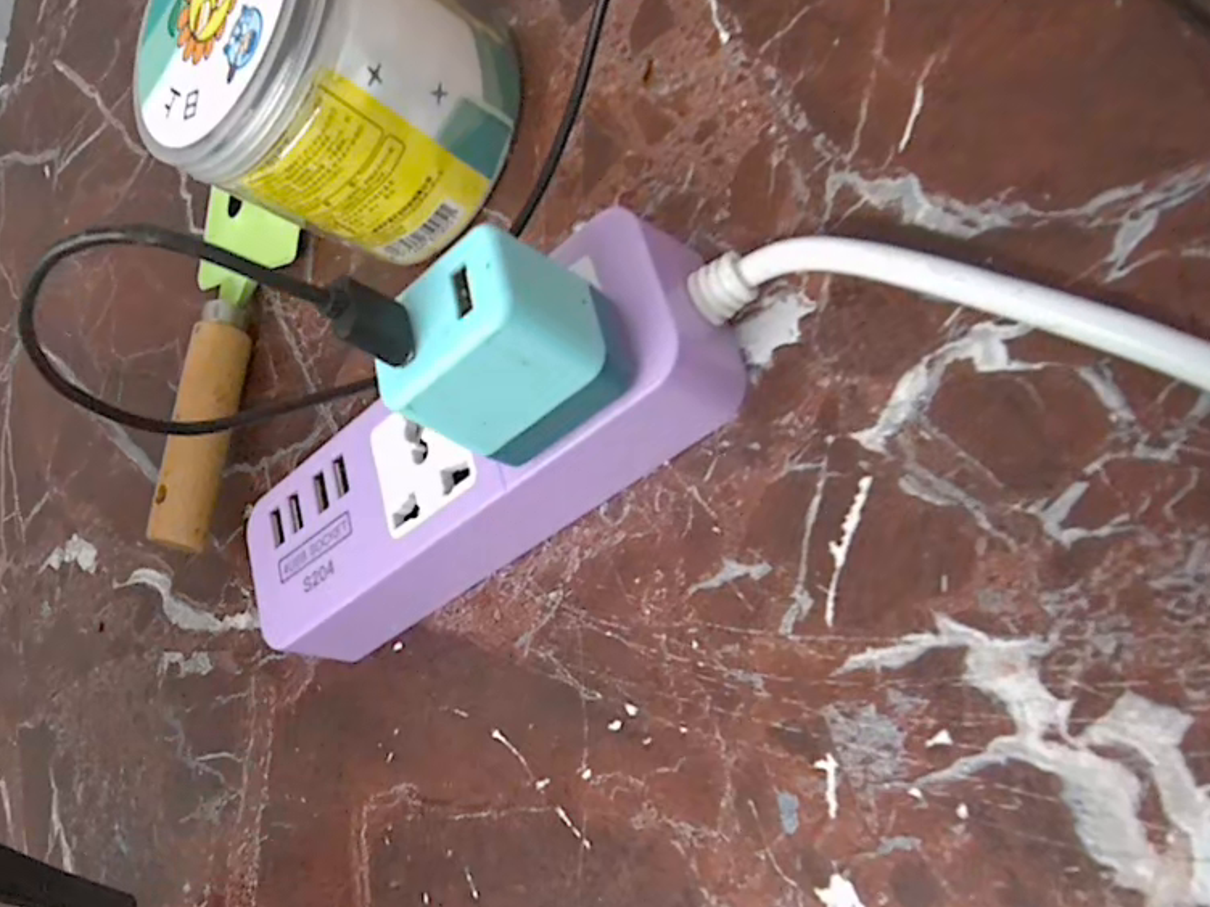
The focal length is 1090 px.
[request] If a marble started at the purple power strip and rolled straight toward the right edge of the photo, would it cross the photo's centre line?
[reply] Yes
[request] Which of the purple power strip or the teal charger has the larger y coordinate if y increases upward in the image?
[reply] The teal charger
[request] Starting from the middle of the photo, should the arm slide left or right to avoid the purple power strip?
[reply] Right
